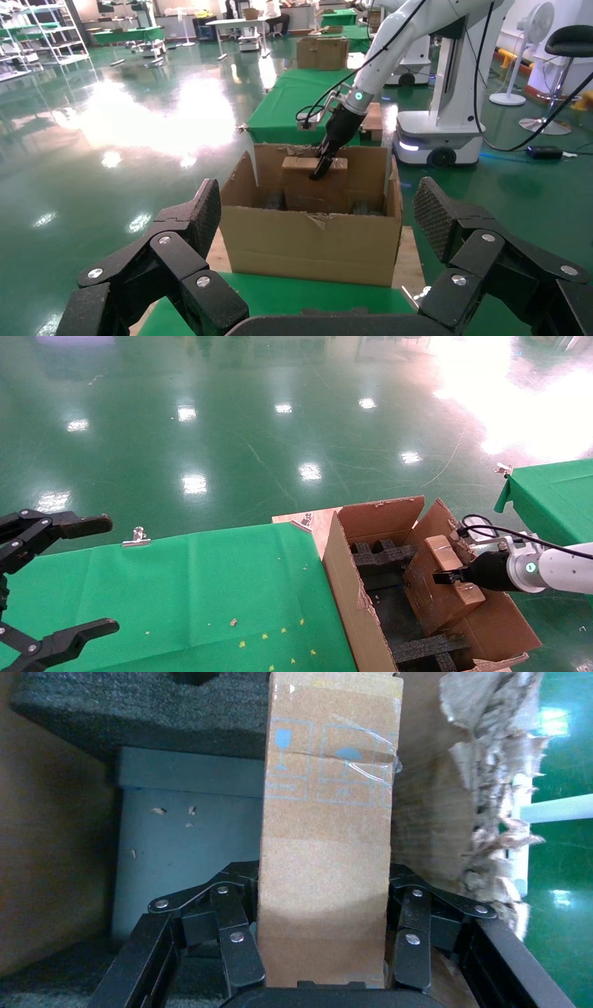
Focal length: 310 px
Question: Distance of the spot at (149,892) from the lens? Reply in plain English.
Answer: The camera is separated from the spot at (149,892) by 0.314 m.

